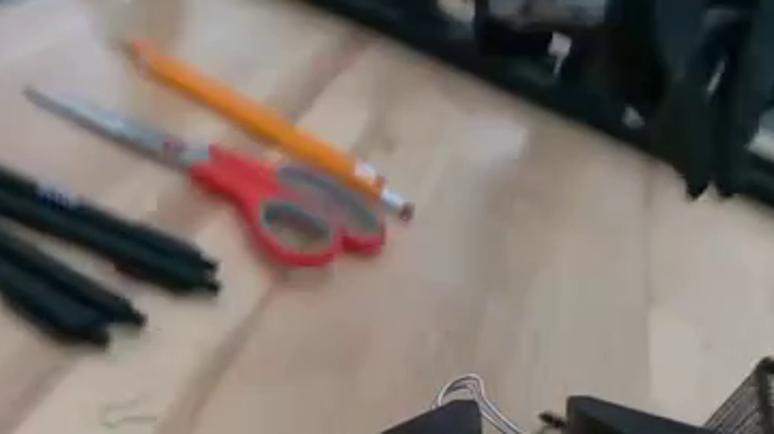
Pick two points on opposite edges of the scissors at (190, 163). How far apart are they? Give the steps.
Physical span ≈ 18.2 cm
Edges: (53, 95), (369, 252)
Span in pixels = √((369 - 53)² + (252 - 95)²) = 353 px
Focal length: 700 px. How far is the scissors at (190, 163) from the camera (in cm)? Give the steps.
Distance from the camera = focal length · physical span / span in pixels = 700 · 18.2 / 353 = 36.1 cm
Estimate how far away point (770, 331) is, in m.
0.440
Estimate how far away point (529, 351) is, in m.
0.347
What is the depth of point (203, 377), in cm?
26.8
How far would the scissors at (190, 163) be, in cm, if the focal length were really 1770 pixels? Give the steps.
Distance from the camera = focal length · physical span / span in pixels = 1770 · 18.2 / 353 = 91.3 cm
